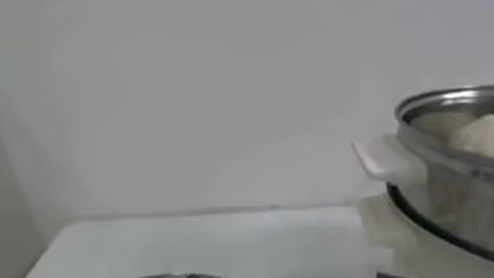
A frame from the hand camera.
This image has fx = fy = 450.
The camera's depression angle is 18°.
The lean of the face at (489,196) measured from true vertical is 3°.
